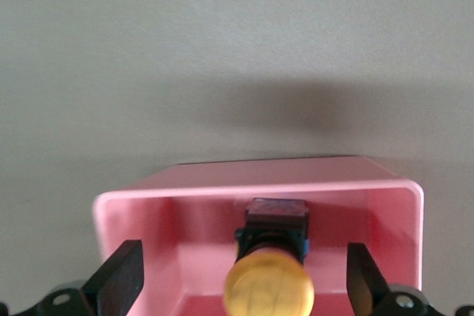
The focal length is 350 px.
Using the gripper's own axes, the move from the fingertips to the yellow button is 0.010 metres right, 0.008 metres down and 0.020 metres back.
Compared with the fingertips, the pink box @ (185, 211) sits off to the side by 0.044 metres left.
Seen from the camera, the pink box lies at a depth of 0.226 metres.
